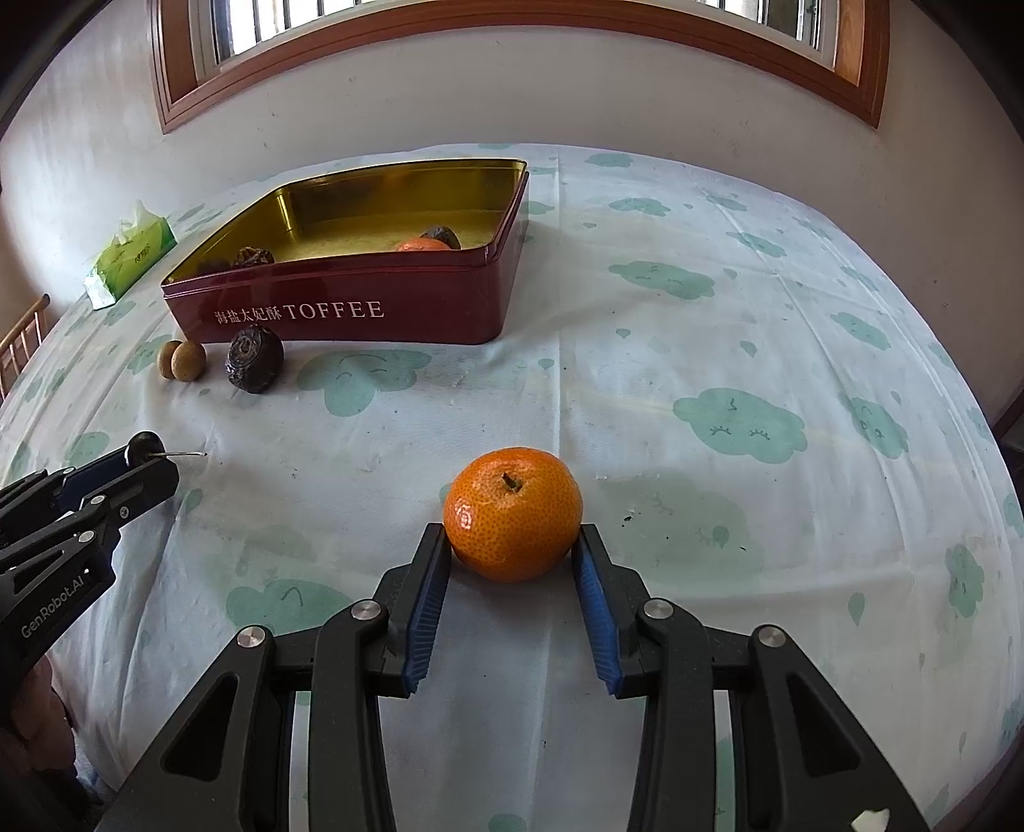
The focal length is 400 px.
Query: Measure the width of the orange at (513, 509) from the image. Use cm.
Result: Maybe 3.9 cm.
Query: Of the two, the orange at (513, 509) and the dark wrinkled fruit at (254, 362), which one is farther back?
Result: The dark wrinkled fruit is further.
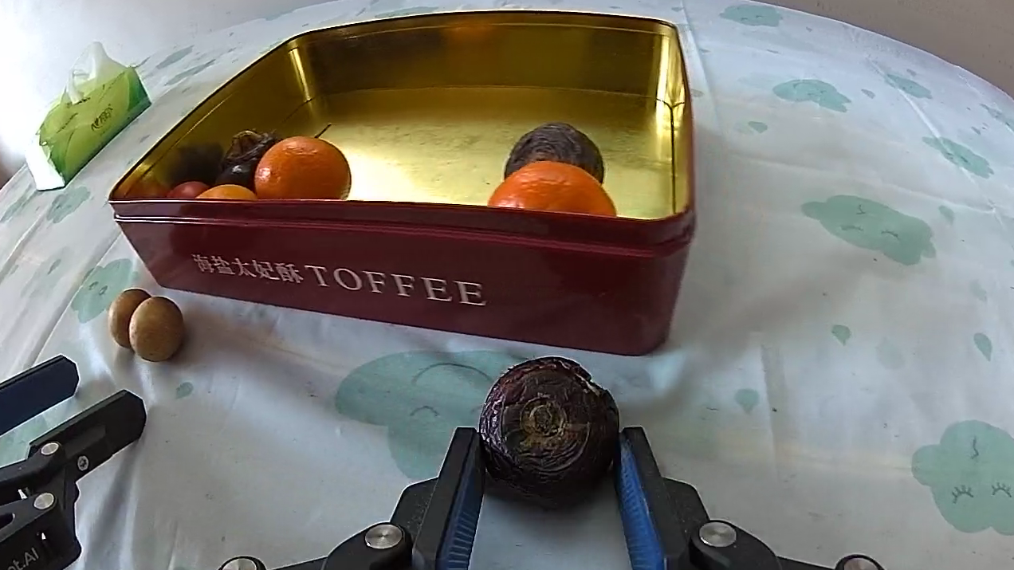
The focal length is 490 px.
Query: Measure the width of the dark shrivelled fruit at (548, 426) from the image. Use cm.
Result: Maybe 3.4 cm.
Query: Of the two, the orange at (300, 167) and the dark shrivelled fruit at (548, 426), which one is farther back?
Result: The orange is further.
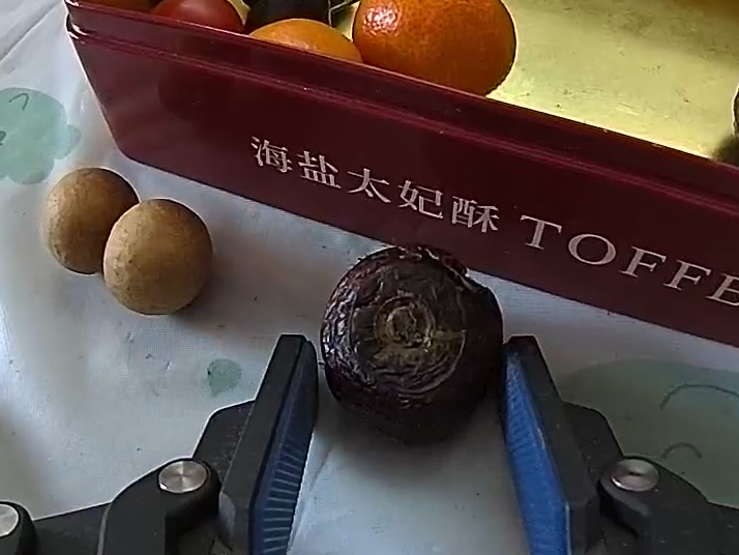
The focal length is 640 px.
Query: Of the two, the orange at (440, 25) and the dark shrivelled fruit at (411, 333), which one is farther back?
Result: The orange is further.
